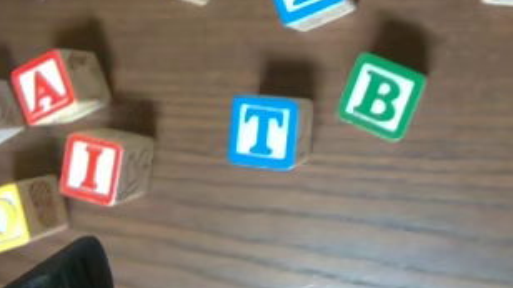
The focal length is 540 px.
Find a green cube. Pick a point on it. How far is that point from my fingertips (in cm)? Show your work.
Where the fingertips would meet: pixel (333, 274), depth: about 9.5 cm
Green cube: pixel (385, 85), depth: about 22.8 cm
Ahead = object depth - fingertip depth = 22.8 - 9.5 = 13.3 cm
Right of the fingertips: about 2.2 cm
Down from the fingertips: about -3.1 cm
Straight-line distance = sqrt(ahead^2 + right^2 + down^2) = sqrt(13.3^2 + 2.2^2 + (-3.1)^2) = 13.8 cm
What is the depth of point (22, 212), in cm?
26.1
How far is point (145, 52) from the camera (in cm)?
28.3
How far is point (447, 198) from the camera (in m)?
0.25
